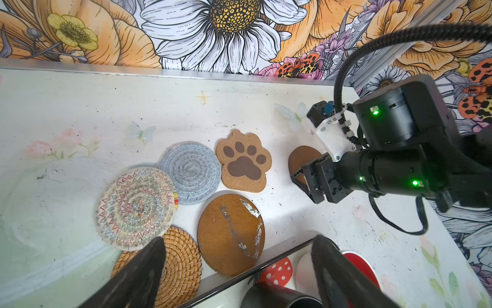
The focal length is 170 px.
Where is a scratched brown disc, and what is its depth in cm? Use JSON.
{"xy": [231, 234], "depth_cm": 27.1}
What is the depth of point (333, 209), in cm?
36.9
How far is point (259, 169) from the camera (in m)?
0.34
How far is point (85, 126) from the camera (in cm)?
27.7
